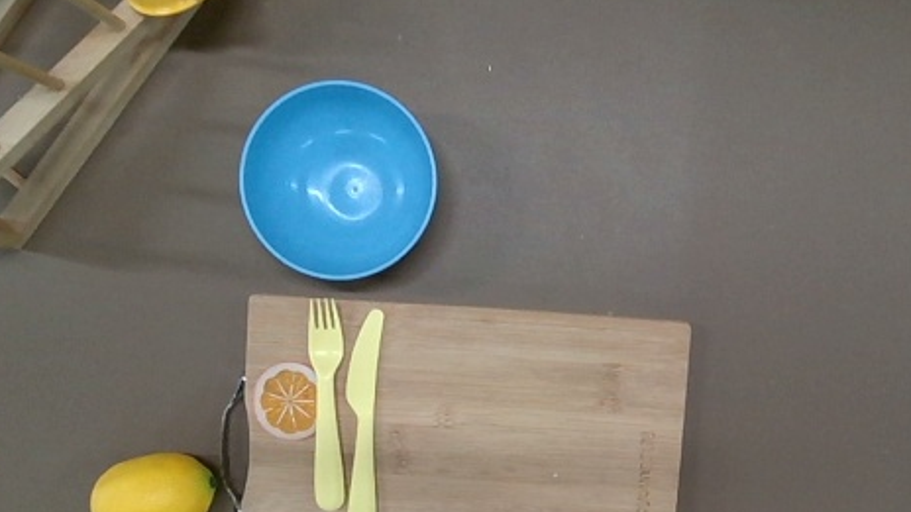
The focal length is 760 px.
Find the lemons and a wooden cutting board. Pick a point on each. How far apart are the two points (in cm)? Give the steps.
Lemons: at (154, 499), depth ≈ 53.0 cm
Wooden cutting board: at (509, 475), depth ≈ 57.4 cm
Difference in the image plane ≈ 24.9 cm
Depth difference = 57.4 - 53.0 = 4.4 cm
Total distance = sqrt(difference in the image plane^2 + depth difference^2) = sqrt(24.9^2 + 4.4^2) = 25.3 cm
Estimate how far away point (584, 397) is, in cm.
57.0
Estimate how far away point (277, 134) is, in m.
0.527
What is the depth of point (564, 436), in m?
0.571
